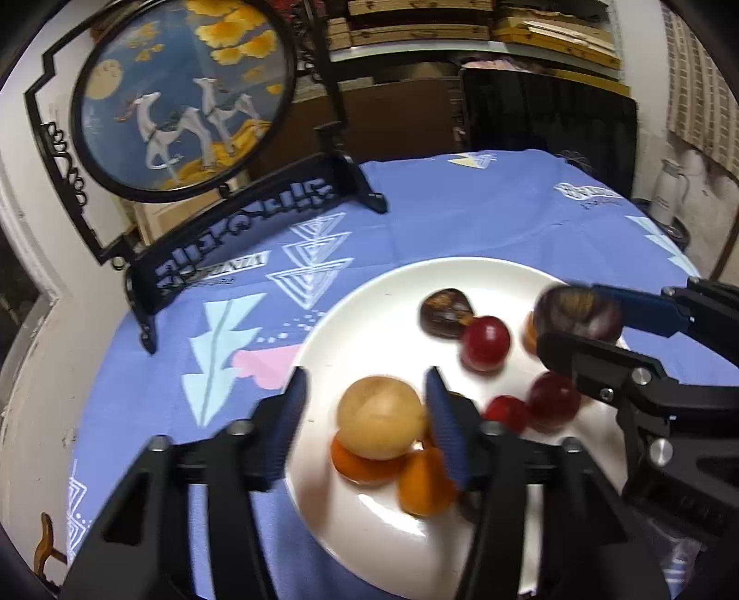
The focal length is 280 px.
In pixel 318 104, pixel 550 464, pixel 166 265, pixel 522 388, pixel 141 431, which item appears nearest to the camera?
pixel 550 464

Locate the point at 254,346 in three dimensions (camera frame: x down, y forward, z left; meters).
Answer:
(0.042, 0.258, 0.108)

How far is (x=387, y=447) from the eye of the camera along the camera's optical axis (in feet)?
0.377

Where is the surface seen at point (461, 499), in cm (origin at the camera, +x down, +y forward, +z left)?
(10.7, 12.2, -5.2)

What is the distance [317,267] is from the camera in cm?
32.5

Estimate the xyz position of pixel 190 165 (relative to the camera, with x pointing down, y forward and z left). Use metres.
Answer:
(-0.171, 0.271, 0.216)

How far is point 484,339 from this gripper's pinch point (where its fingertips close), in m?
0.091

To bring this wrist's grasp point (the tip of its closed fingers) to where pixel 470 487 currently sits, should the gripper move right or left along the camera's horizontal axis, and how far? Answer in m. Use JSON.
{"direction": "right", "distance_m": 0.029}

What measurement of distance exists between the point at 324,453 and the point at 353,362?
72mm

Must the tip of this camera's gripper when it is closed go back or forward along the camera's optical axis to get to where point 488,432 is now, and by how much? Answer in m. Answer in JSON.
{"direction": "back", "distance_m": 0.059}

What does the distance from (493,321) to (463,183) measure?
32.1cm

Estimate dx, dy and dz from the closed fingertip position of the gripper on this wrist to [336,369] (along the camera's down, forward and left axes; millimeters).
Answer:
(13, 74, 21)

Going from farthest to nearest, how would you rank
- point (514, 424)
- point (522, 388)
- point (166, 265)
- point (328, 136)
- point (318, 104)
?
point (318, 104)
point (328, 136)
point (166, 265)
point (522, 388)
point (514, 424)

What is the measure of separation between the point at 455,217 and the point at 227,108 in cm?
32.6

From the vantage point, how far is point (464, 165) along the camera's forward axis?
460 mm

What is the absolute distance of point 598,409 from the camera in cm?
14.3

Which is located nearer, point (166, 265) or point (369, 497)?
point (369, 497)

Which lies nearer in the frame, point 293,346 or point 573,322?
point 573,322

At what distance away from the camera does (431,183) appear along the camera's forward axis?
42.8 cm

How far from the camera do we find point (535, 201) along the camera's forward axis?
1.099 ft

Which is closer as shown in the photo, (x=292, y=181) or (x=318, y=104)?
(x=292, y=181)

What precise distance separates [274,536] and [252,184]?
1.259ft

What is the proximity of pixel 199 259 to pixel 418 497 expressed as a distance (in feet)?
1.245

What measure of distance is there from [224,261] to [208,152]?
0.527ft

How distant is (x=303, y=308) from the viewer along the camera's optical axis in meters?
0.282

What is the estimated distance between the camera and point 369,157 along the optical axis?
99.4 centimetres

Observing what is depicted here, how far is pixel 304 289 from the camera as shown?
30.2 centimetres
